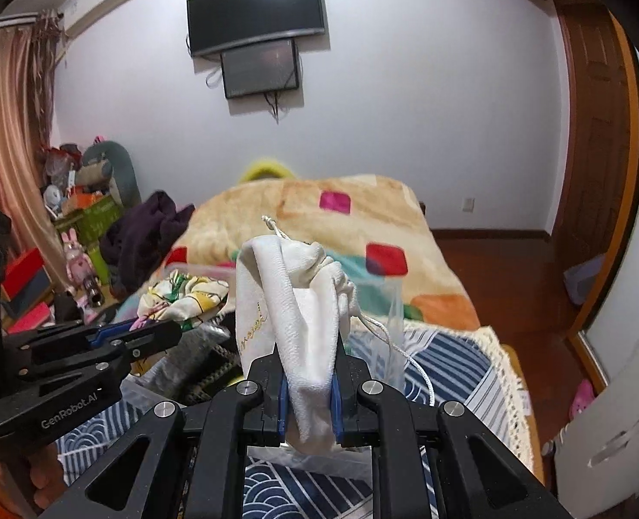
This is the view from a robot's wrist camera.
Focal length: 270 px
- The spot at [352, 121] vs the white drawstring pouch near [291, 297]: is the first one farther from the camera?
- yes
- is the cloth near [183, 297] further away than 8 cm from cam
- yes
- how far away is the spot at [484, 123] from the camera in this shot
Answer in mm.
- ~1255 mm
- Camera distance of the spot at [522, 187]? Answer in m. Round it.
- ~1.45 m
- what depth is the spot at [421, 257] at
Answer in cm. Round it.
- ~54 cm
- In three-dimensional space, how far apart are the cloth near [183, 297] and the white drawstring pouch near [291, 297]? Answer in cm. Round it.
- ~11 cm
